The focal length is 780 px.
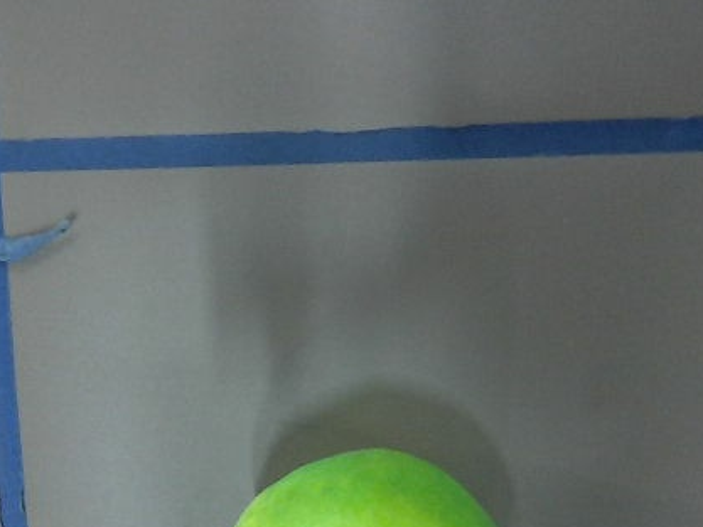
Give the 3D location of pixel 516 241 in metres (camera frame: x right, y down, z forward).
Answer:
(0.048, -0.006, 0.231)

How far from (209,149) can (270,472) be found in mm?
100

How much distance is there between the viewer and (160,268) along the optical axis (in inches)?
9.33

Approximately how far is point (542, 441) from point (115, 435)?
0.132m

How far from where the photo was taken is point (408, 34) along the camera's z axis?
0.226 metres

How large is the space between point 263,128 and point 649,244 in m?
0.116

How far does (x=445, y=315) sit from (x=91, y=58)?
0.129m

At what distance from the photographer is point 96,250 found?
0.777ft

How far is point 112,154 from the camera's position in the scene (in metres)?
0.233

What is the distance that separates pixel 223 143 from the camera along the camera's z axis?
231 millimetres

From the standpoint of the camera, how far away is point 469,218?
9.09 inches

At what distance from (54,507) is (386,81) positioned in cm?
16.8

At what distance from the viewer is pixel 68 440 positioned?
241mm

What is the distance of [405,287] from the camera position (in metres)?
0.233

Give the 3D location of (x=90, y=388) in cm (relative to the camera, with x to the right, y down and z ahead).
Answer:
(-8.2, 3.9, 24.0)

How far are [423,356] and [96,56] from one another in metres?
0.131

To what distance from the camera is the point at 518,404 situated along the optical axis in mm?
233

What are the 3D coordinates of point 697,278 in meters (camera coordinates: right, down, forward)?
(0.099, 0.005, 0.228)
